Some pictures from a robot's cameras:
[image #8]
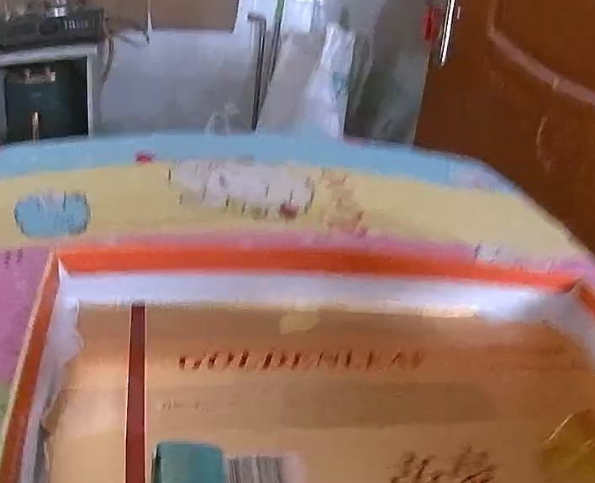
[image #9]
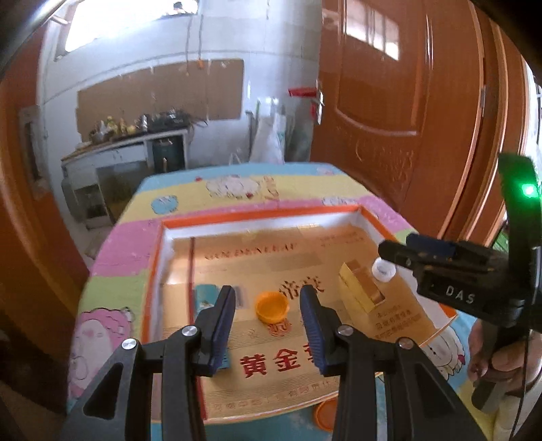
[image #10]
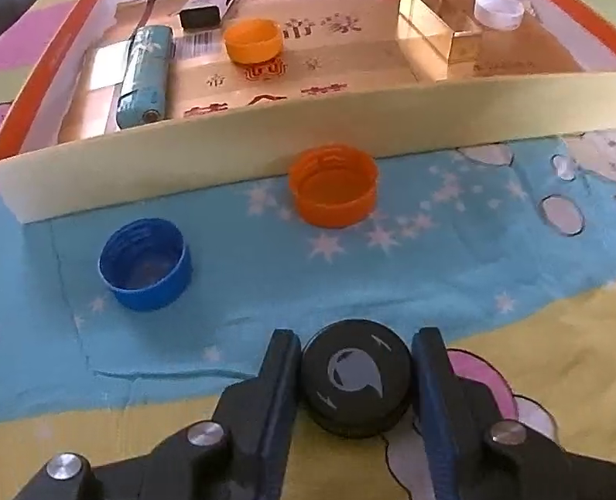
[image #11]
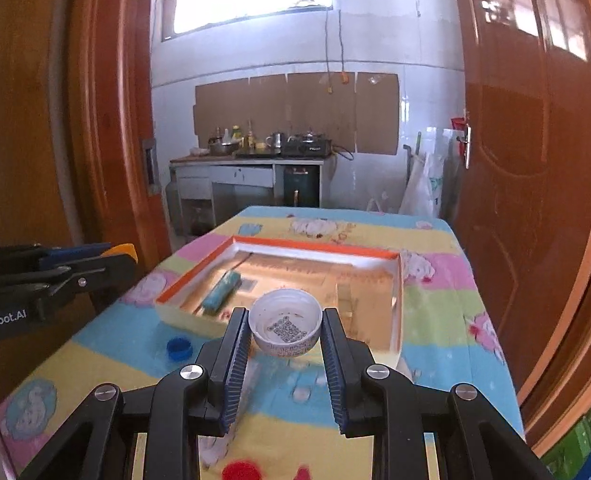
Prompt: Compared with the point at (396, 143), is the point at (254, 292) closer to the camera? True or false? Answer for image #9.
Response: true

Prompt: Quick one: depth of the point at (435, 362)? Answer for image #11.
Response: 27.7 cm

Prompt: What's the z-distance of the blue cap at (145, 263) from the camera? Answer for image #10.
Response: 15.3 cm

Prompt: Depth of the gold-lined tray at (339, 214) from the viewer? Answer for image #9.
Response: 30.9 cm

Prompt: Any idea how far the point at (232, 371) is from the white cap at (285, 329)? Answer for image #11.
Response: 4.3 cm

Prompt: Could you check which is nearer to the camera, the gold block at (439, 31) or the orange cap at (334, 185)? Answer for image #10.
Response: the orange cap

